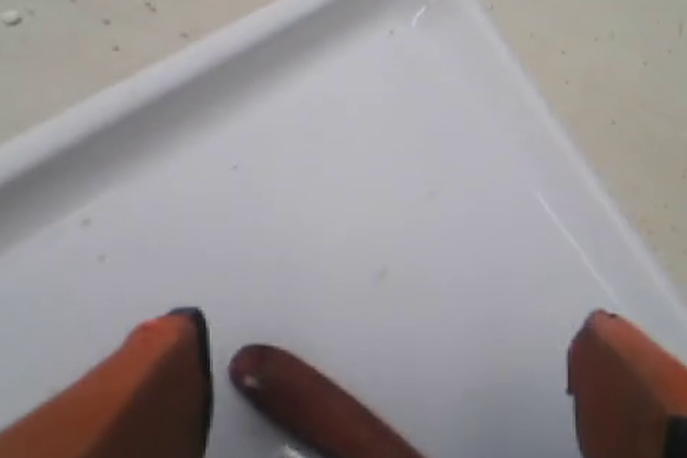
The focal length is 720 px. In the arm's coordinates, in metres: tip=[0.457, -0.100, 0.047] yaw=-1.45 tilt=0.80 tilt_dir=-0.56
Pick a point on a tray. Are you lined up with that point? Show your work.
Tray: pixel (345, 175)
Spot straight below the gripper: (279, 356)
Gap right in the picture ~ 0.022 m
Gap up in the picture ~ 0.046 m
Picture right, in the arm's axes = (cos(yaw), sin(yaw)) = (cos(-1.45), sin(-1.45)) = (0.121, -0.993)
Picture up, in the arm's axes = (-sin(yaw), cos(yaw)) = (0.993, 0.121)
Move = gap right * picture right + gap up * picture up = 0.022 * (0.121, -0.993) + 0.046 * (0.993, 0.121) = (0.048, -0.016) m
Target = tip + move = (0.457, -0.100) + (0.048, -0.016) = (0.505, -0.116) m
Distance to move = sqrt(0.048**2 + (-0.016)**2) = 0.051 m
Lined up (within 0.02 m)? 0.051 >= 0.02, so no
